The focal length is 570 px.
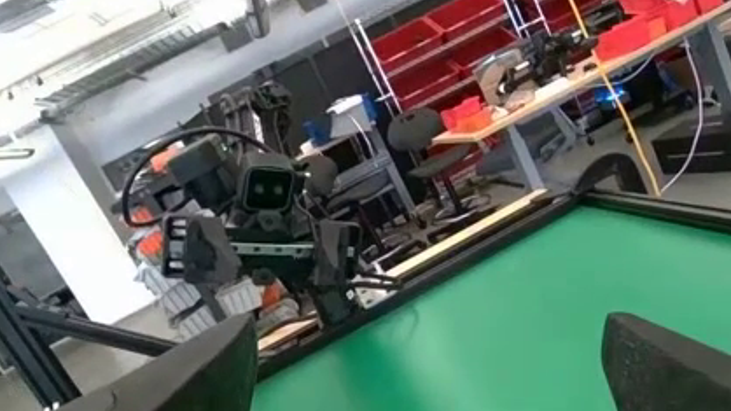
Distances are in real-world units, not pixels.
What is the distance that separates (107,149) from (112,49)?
2.589 feet

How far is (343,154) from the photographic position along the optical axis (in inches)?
153.18

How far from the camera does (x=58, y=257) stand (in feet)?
15.17

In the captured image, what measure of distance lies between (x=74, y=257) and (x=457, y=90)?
3343 millimetres

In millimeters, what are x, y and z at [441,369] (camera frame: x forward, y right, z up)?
(530, 73, -157)

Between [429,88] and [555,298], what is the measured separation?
11.759 feet

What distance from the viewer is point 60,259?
4.63 m

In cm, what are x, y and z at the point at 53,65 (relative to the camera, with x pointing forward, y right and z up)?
(439.1, -238.9, 106.7)

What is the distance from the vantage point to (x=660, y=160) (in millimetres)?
3063

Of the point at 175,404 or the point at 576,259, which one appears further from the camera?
the point at 576,259

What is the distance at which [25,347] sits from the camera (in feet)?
2.23

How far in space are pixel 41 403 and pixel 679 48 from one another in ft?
12.59

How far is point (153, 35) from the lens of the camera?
452.6 cm

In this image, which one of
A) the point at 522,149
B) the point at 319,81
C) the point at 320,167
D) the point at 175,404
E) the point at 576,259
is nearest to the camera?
the point at 175,404

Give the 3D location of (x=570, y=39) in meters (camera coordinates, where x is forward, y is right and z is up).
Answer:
(2.690, 0.972, 0.783)

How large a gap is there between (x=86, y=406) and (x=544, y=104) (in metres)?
2.52

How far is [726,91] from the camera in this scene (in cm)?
277.9

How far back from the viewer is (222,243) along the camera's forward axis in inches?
18.38

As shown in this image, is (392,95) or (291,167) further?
(392,95)

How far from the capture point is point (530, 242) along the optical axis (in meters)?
0.74

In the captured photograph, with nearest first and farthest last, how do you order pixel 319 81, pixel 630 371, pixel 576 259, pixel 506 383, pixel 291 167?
pixel 630 371 → pixel 506 383 → pixel 291 167 → pixel 576 259 → pixel 319 81

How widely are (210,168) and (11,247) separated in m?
4.89

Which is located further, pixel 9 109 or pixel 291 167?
pixel 9 109
